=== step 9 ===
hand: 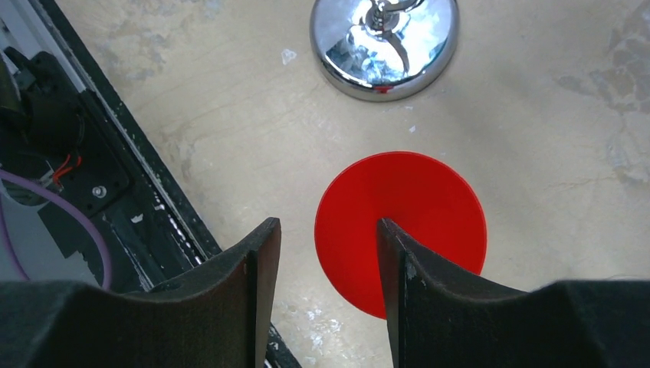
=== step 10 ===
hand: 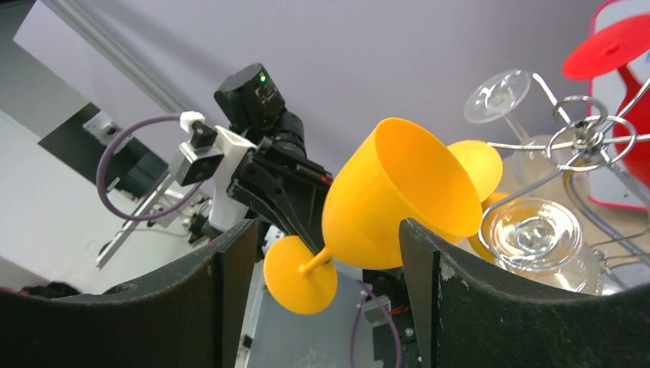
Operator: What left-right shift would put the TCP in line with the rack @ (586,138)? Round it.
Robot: Right by 0.20 m
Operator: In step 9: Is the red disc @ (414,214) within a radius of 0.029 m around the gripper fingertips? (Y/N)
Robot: N
